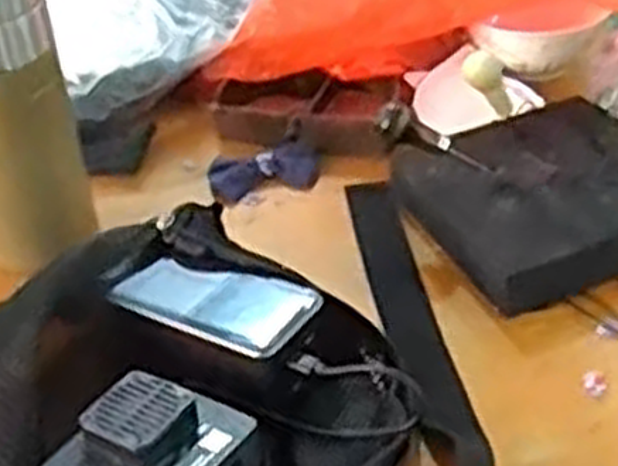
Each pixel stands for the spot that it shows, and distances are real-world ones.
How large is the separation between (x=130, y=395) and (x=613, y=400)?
240 millimetres

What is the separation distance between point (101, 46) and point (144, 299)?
0.294 m

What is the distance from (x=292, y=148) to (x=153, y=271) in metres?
0.198

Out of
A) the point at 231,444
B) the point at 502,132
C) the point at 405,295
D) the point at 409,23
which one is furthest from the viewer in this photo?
the point at 409,23

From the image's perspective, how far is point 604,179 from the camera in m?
0.650

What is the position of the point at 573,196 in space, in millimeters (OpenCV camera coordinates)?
(159, -22, 644)

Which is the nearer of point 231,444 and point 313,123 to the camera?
point 231,444

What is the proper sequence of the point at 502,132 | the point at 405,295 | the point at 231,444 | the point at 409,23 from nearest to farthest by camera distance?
1. the point at 231,444
2. the point at 405,295
3. the point at 502,132
4. the point at 409,23

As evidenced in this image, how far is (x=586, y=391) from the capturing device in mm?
557

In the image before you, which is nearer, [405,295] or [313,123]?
[405,295]

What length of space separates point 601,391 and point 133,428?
0.235 m

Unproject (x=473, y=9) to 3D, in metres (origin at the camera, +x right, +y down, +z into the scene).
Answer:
(0.118, -0.162, 0.777)

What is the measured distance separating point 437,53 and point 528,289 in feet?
0.844

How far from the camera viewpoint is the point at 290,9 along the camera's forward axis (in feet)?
2.561

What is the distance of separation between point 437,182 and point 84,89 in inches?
10.36

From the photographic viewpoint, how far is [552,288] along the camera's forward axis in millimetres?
610

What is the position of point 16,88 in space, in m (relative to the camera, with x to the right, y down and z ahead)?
(-0.165, -0.082, 0.633)

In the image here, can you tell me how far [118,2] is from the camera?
2.790ft

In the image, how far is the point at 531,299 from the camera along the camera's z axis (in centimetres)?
60.8

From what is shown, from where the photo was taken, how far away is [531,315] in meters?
0.608

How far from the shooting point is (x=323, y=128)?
76.2 centimetres

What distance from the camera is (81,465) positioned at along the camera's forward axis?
51.5 cm
